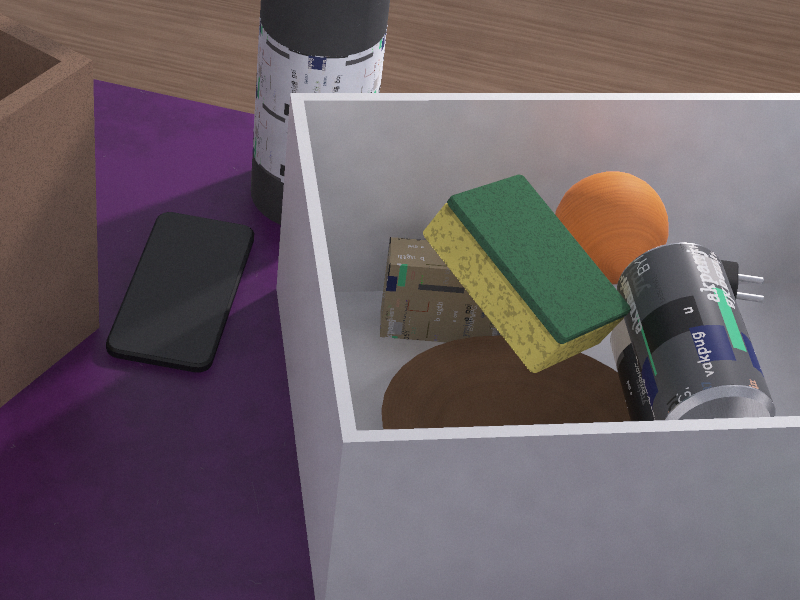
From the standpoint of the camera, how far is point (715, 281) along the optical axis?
39.91 inches

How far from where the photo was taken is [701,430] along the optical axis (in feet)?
3.03

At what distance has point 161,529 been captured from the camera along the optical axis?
3.455 feet

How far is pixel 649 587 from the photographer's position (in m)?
1.01

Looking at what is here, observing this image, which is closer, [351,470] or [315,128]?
[351,470]

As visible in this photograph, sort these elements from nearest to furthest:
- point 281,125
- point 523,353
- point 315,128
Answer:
point 523,353, point 315,128, point 281,125

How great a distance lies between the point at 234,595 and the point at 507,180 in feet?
0.97

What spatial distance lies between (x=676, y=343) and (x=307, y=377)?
0.728 feet

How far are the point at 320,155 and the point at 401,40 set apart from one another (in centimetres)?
151.8

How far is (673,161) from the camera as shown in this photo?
1.18 meters

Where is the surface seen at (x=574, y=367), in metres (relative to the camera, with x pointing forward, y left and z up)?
(1.161, -0.117, -0.045)

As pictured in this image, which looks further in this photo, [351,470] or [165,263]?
[165,263]

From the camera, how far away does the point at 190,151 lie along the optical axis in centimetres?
132.3

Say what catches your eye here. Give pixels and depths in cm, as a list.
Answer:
- sponge [526,271]: 99.4 cm

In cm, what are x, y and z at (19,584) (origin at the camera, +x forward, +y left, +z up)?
(101.3, 22.2, -16.6)

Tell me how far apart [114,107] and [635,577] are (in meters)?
0.59

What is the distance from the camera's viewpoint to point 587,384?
3.777 ft

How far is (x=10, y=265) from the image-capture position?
1049 millimetres
